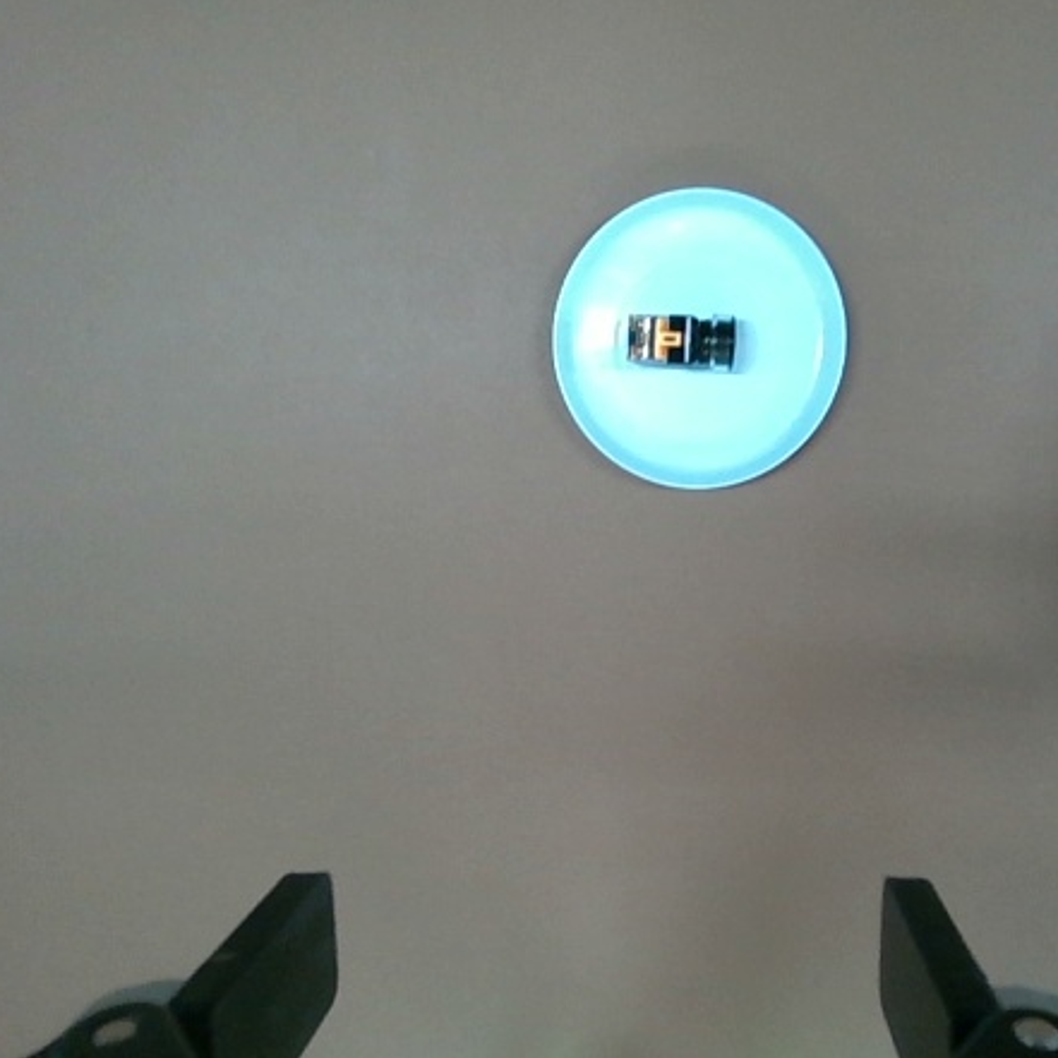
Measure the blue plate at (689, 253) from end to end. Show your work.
True size ~ 18.5 cm
Edges: (699, 190), (699, 488)
Size in the image = 488 - 190 = 298 px
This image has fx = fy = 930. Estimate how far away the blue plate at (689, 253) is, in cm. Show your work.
Depth = focal length * true size / size in the image = 930 * 18.5 / 298 = 57.7 cm
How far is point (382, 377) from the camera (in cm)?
62.1
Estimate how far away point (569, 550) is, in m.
0.64
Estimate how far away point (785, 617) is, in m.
0.64
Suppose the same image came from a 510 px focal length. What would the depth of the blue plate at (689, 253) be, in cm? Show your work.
Depth = focal length * true size / size in the image = 510 * 18.5 / 298 = 31.7 cm
